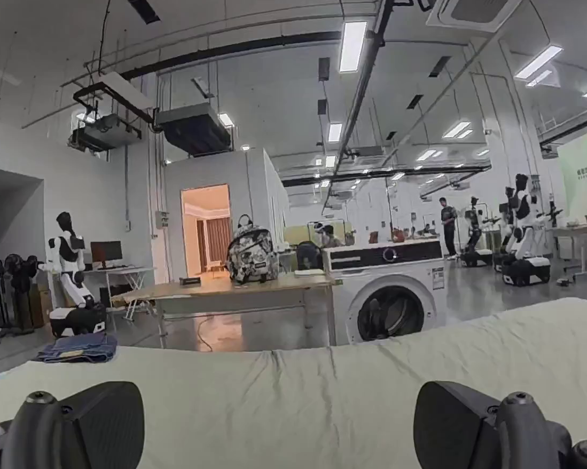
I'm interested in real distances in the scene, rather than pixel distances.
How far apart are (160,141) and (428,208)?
6.630 metres

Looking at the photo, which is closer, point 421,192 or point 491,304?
point 491,304

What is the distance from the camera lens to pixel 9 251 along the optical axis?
12.189 ft

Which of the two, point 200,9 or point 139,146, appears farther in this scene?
point 139,146

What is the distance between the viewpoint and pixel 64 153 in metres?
4.367

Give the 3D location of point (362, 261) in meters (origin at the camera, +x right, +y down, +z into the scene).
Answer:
(0.331, 0.129, 1.434)

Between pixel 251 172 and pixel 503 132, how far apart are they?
579.7 centimetres

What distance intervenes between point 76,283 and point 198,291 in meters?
2.881

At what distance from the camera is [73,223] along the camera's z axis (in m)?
4.443

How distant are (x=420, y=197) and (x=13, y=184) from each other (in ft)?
28.221

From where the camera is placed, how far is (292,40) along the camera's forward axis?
369.5 centimetres

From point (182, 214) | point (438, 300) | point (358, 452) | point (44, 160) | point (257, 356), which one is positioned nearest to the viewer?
point (358, 452)

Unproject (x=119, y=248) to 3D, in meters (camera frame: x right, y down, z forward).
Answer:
(-3.365, 0.265, 5.277)

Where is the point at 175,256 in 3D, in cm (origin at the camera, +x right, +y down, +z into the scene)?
(-262.3, 49.6, 645.2)

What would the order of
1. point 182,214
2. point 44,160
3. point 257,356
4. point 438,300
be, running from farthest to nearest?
point 182,214, point 44,160, point 438,300, point 257,356

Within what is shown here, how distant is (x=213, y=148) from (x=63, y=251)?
13.478 ft

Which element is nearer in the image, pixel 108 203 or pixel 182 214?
pixel 108 203

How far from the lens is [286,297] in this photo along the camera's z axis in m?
1.416

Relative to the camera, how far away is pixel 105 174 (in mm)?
5538

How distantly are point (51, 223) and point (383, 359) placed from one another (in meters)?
5.267

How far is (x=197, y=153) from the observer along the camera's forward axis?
644.8 centimetres

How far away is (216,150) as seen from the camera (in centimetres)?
645.5

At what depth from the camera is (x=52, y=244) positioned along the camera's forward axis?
2849mm
